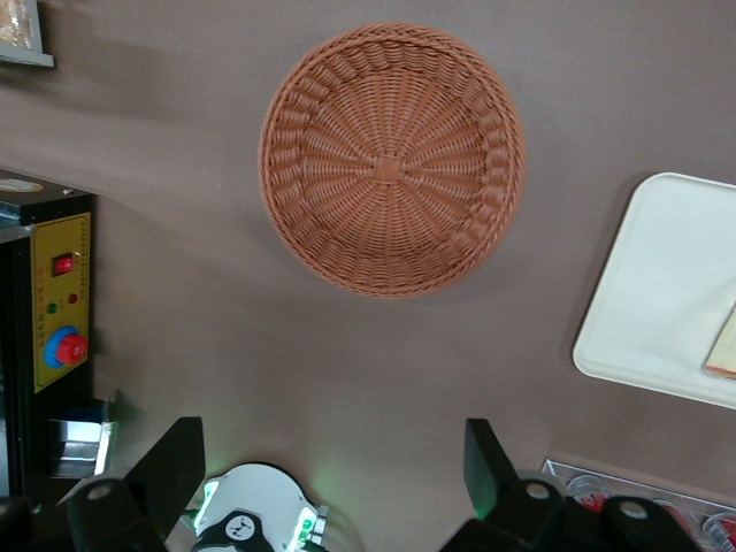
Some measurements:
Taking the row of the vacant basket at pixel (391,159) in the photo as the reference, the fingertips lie below it.
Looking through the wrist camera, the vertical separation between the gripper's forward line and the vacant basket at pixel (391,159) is 5.3 inches up.
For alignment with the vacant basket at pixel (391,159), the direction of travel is right.
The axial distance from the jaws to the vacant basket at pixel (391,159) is 15.3 inches.
